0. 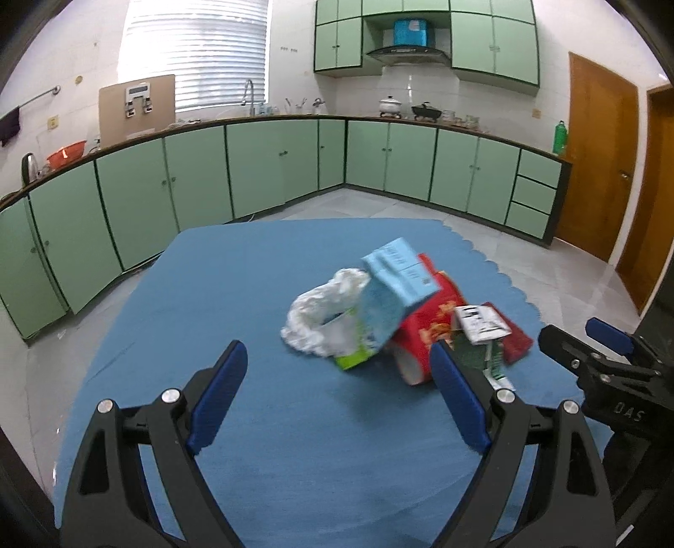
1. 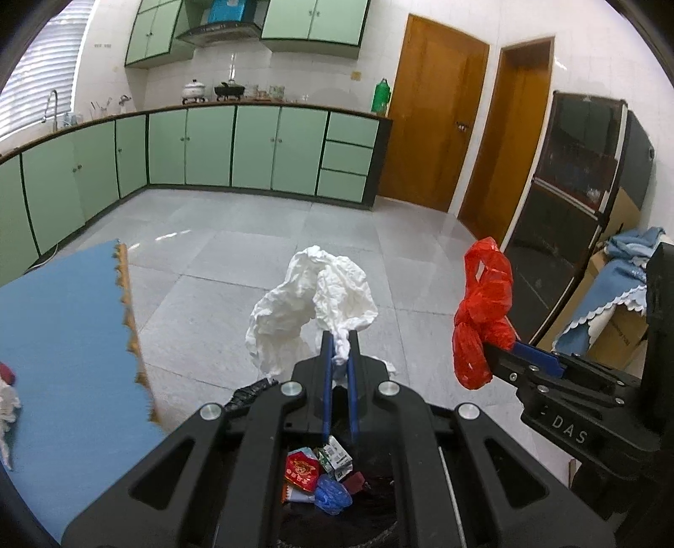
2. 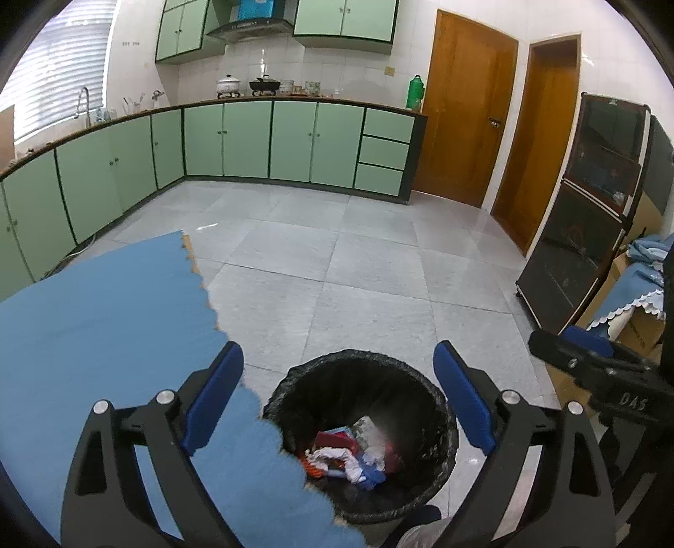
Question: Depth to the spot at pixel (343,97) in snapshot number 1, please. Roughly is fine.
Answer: 77 in

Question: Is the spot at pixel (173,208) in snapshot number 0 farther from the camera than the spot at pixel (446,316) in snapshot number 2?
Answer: yes

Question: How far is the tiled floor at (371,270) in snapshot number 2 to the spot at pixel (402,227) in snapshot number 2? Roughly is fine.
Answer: 23 in

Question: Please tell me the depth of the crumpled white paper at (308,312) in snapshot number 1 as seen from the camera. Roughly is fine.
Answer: 7 in

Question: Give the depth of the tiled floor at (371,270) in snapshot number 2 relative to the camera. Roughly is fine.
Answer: 49 in

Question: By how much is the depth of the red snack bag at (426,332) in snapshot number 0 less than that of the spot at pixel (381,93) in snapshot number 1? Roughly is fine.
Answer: 59 in

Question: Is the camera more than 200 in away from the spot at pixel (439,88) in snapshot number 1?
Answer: no

